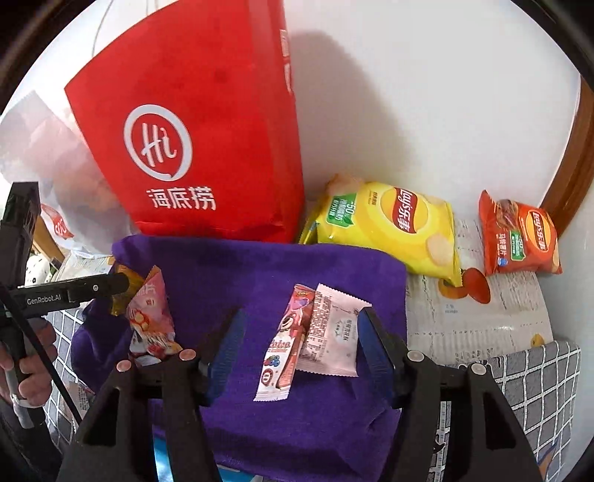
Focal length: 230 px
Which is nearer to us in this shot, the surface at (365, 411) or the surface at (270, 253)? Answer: the surface at (365, 411)
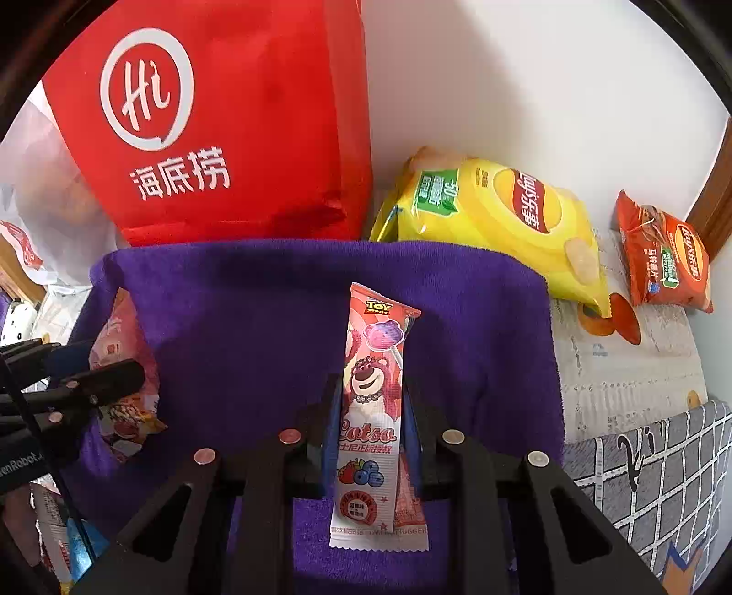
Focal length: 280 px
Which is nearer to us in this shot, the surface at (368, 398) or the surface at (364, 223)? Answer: the surface at (368, 398)
